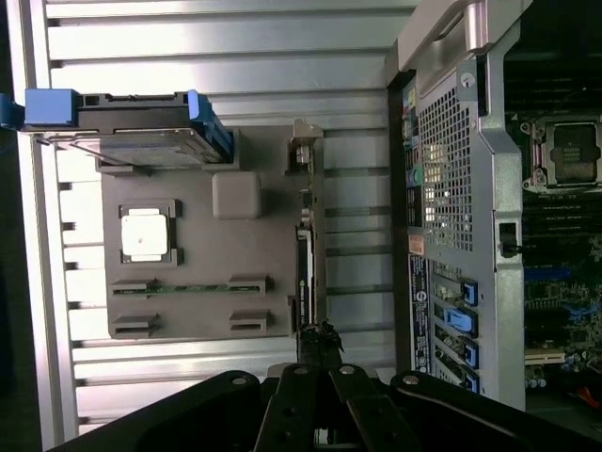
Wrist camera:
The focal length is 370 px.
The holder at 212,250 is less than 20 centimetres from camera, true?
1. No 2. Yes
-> 1.
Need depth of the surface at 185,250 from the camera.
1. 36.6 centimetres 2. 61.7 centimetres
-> 1.
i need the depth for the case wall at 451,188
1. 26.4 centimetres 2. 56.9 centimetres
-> 1.
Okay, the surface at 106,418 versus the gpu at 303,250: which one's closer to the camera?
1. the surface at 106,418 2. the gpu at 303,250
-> 2.
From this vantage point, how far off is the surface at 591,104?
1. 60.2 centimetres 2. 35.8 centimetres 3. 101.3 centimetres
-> 2.
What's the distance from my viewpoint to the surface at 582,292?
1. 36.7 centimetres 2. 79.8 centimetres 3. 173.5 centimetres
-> 1.
